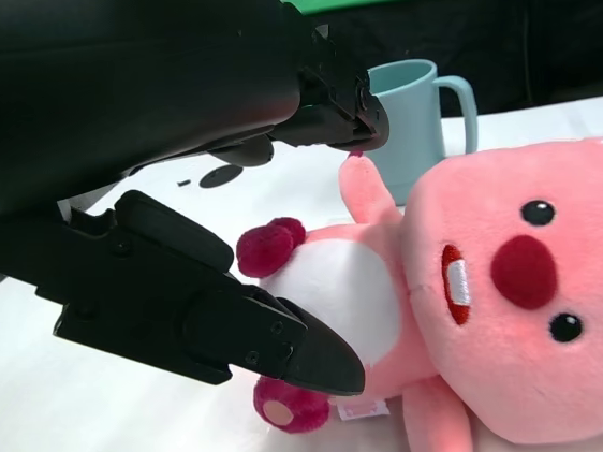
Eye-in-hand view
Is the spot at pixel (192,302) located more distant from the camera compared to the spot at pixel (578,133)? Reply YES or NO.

NO.

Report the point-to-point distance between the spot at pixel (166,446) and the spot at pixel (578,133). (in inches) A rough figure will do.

About 15 inches.

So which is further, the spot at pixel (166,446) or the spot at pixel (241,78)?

The spot at pixel (166,446).

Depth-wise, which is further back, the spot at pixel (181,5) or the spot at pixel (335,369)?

The spot at pixel (335,369).

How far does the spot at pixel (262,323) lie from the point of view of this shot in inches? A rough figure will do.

About 4 inches.

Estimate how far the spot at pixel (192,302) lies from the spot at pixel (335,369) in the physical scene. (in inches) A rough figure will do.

About 2 inches.

